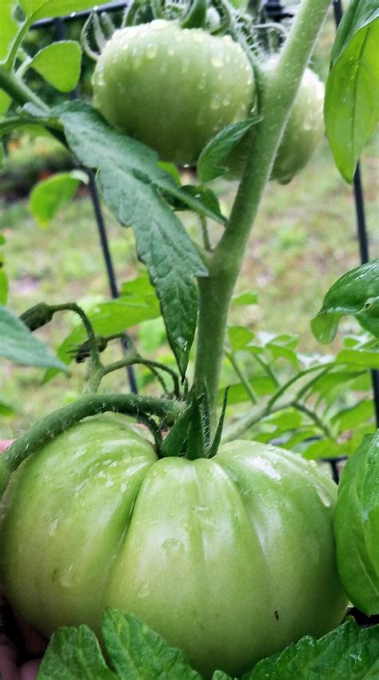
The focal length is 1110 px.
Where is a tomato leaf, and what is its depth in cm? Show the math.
Location: (144, 218)
Endpoints: (86, 105), (185, 371)
Apparent span = √((185 - 86)² + (371 - 105)²) = 284 px
Actual span ≈ 10.9 cm
Depth = focal length × actual span / apparent span = 1110 × 10.9 / 284 = 42.6 cm
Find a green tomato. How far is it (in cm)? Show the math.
Location: (173, 86)
Endpoints: (93, 77), (253, 96)
Apparent span = √((253 - 93)² + (96 - 77)²) = 161 px
Actual span ≈ 6.7 cm
Depth = focal length × actual span / apparent span = 1110 × 6.7 / 161 = 46.2 cm
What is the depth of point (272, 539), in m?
0.42
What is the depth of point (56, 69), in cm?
50.4
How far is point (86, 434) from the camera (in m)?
0.44
